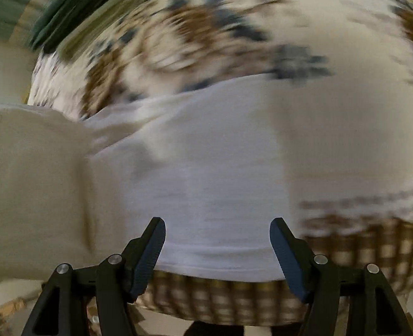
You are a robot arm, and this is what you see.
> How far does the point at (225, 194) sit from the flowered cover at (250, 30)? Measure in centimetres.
20.6 centimetres
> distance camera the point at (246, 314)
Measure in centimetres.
19.1 centimetres
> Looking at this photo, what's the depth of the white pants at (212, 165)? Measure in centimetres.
20.6 centimetres
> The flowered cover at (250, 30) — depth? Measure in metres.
0.198 metres
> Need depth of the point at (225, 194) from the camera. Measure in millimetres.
200 millimetres
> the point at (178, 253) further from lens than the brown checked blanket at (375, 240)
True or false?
True
